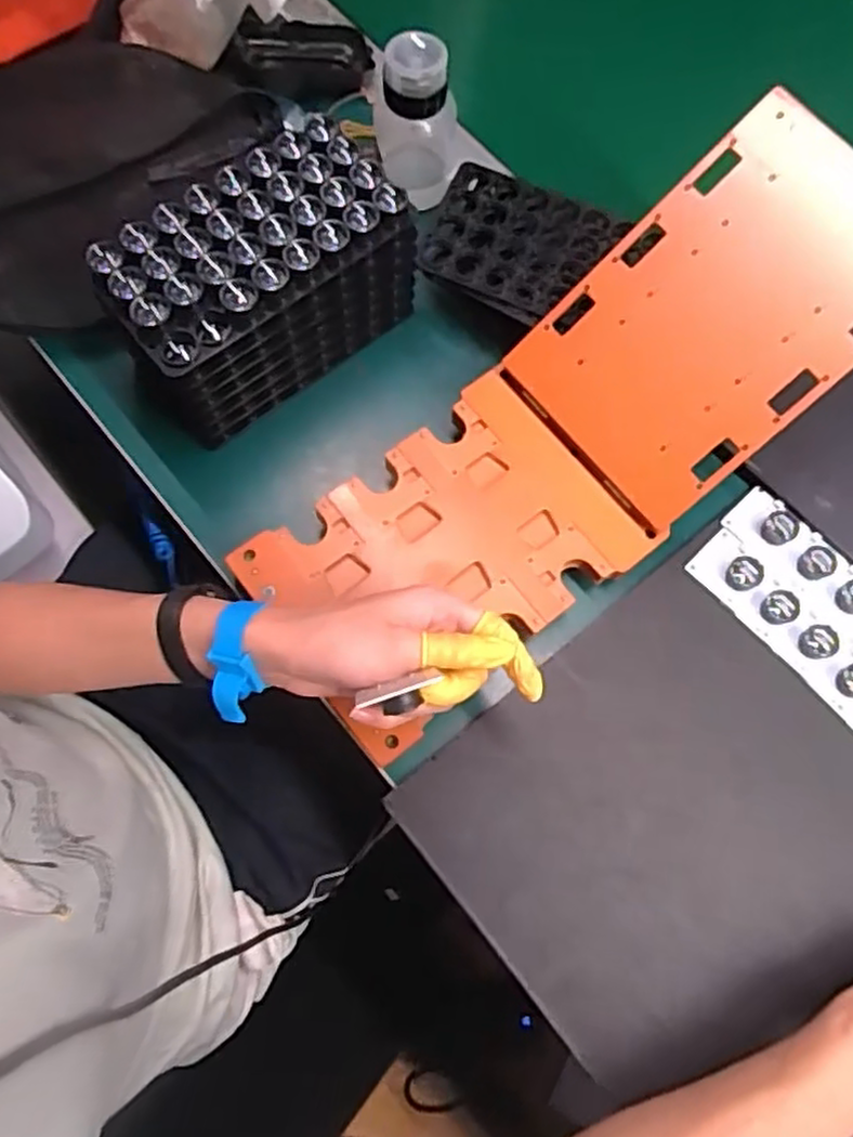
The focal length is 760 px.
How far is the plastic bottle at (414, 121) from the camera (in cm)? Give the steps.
Opposite edges: (414, 30), (414, 208)
True size ≈ 13.4 cm
Size in pixels = 208 − 30 = 178 px
Distance from the camera = focal length × true size ÷ size in pixels = 760 × 13.4 ÷ 178 = 57.2 cm
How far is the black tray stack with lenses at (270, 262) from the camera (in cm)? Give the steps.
Opposite edges: (141, 370), (405, 196)
True size ≈ 21.5 cm
Size in pixels = √((405 − 141)² + (370 − 196)²) = 316 px
Distance from the camera = focal length × true size ÷ size in pixels = 760 × 21.5 ÷ 316 = 51.7 cm
